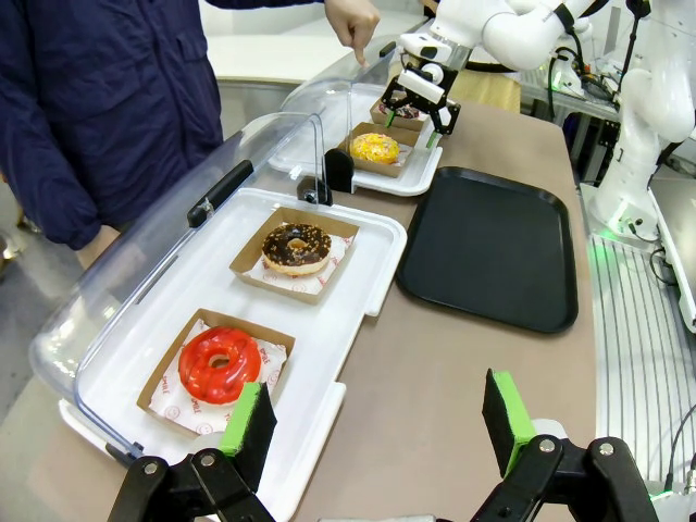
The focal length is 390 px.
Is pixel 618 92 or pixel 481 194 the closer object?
pixel 481 194

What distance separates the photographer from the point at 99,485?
320mm

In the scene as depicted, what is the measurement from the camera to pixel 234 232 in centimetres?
59.4

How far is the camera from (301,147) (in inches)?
24.16

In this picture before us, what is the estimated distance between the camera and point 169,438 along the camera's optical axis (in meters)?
0.363

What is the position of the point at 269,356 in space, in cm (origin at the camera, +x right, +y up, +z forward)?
(-8.8, -10.0, 42.9)

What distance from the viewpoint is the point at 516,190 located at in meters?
0.688

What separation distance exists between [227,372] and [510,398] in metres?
0.334

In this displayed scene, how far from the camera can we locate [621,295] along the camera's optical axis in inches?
26.81

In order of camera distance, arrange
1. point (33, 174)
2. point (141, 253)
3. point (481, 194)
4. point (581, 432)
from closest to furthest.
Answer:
point (141, 253)
point (581, 432)
point (33, 174)
point (481, 194)

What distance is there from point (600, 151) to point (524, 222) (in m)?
1.489

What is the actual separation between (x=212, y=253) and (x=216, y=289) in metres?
0.075

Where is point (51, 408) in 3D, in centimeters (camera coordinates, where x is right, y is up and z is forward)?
(-125.1, -59.8, 125.5)

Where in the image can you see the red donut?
[220, 364]

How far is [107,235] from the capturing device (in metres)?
0.611

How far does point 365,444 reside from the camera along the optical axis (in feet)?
1.223

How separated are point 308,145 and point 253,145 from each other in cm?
21.0

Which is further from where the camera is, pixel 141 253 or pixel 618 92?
pixel 618 92
